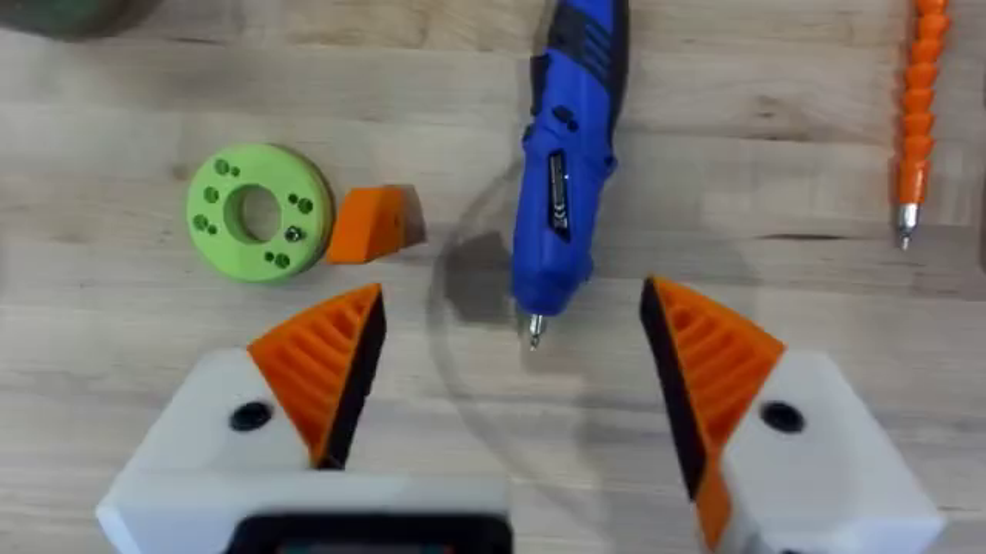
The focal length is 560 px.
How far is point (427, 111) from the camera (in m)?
0.36
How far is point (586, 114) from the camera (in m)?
0.31
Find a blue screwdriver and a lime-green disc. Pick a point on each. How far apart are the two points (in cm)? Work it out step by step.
Blue screwdriver: at (580, 68), depth ≈ 31.3 cm
Lime-green disc: at (248, 166), depth ≈ 35.0 cm
Gap in the image plane ≈ 20.6 cm
Depth gap = 35.0 - 31.3 = 3.7 cm
Straight-line distance = √(gap in the image plane² + depth gap²) = √(20.6² + 3.7²) = 20.9 cm
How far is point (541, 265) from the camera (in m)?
0.32
